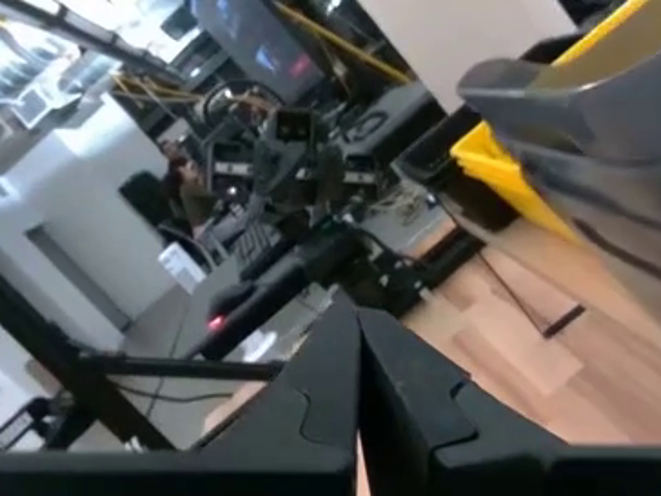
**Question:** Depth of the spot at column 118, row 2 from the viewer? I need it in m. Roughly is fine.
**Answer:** 4.40 m.

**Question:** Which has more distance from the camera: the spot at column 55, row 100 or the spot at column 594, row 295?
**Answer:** The spot at column 55, row 100.

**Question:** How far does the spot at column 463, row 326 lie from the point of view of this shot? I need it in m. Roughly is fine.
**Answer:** 0.67 m.

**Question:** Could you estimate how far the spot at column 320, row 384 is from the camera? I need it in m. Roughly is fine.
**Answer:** 0.07 m.

